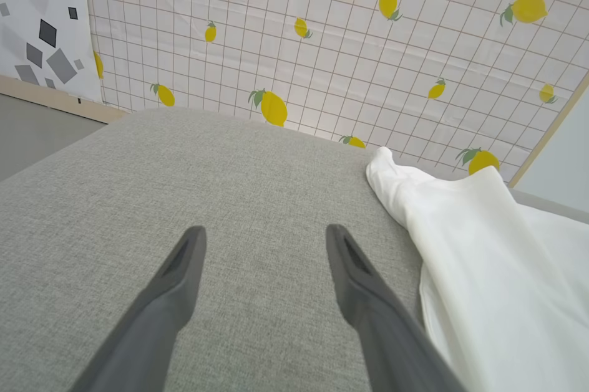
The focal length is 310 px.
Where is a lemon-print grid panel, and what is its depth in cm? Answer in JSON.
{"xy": [354, 57], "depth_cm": 75.4}
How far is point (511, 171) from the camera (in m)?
0.792
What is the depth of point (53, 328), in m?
0.161
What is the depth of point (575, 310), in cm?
20.3
